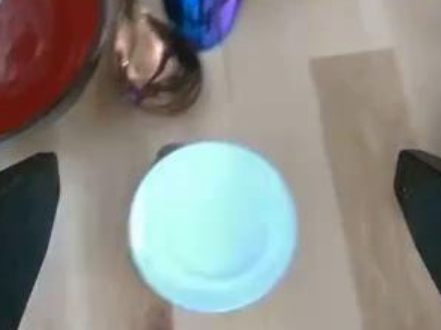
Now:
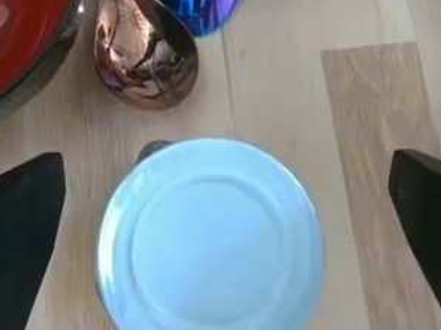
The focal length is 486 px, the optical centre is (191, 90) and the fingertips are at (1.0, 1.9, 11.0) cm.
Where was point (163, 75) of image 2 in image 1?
[174, 87]
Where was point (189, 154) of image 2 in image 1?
[196, 157]
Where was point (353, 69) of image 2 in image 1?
[338, 74]
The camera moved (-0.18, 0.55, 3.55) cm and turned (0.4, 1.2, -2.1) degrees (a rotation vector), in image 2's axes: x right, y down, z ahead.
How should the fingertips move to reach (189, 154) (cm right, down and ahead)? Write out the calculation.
Match in image 1: (196, 157)
Lens distortion: small
Corrected for the turn = (196, 157) rotated by (-0.4, -1.2, 2.1) degrees = (183, 160)
Disparity in x = 183 - 189 = -6 px, too small to triangulate
Depth by eye ≈ 9.0 cm
Right of the camera = (x - centre x) × depth / focal length = (189 - 191) × 9.0 / 486 = 0.0 cm
Down from the camera = (y - centre y) × depth / focal length = (154 - 90) × 9.0 / 486 = 1.2 cm
From the fingertips = (right, down, depth) - fingertips = (0.0, 1.2, 9.0) - (1.0, 1.9, 11.0) = (-1.0, -0.7, -2.0) cm
Between the fingers? maybe
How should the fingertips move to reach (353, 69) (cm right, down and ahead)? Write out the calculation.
Match in image 1: (338, 74)
Lens distortion: small
Corrected for the turn = (338, 74) rotated by (-0.4, -1.2, 2.1) degrees = (327, 83)
Disparity in x = 327 - 353 = -26 px
Pixels from centre = 327 - 191 = 136 px
Depth = (focal length × move right - pixels from centre × move ahead) / disparity = (486 × (-0.18) - 136 × 3.55) / (-26) = (-87.48 - 482.8) / (-26) = -570.28 / (-26) = 21.9 cm
Right of the camera = (x - centre x) × depth / focal length = (353 - 191) × 21.9 / 486 = 7.3 cm
Down from the camera = (y - centre y) × depth / focal length = (69 - 90) × 21.9 / 486 = -0.9 cm
From the fingertips = (right, down, depth) - fingertips = (7.3, -0.9, 21.9) - (1.0, 1.9, 11.0) = (6.3, -2.8, 10.9) cm
Between the fingers? no
